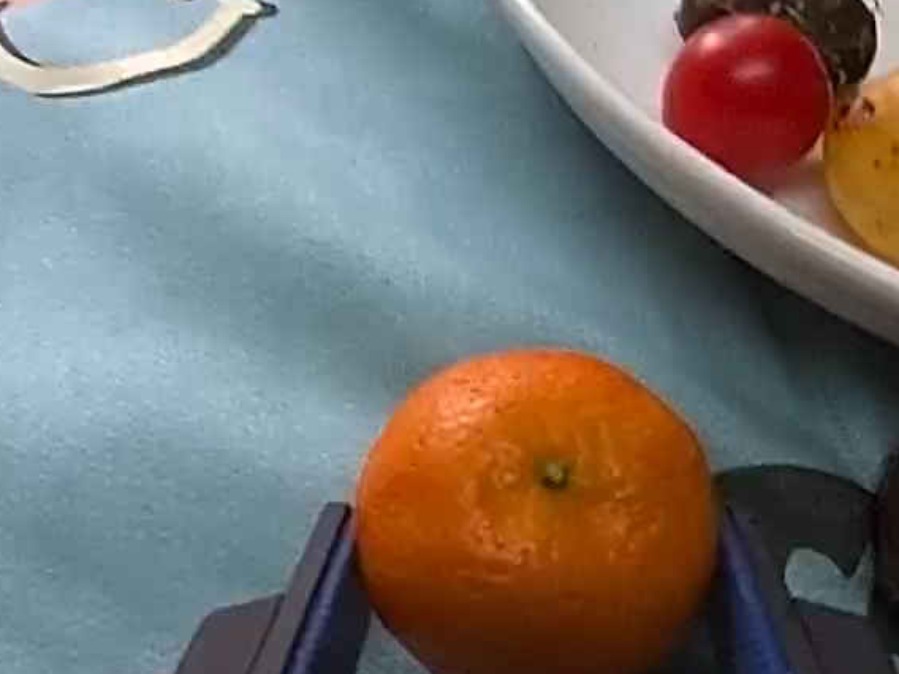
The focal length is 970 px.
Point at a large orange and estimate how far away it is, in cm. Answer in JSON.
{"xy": [537, 513], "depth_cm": 10.2}
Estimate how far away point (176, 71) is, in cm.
20.1
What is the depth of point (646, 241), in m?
0.180
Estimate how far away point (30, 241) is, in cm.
16.7
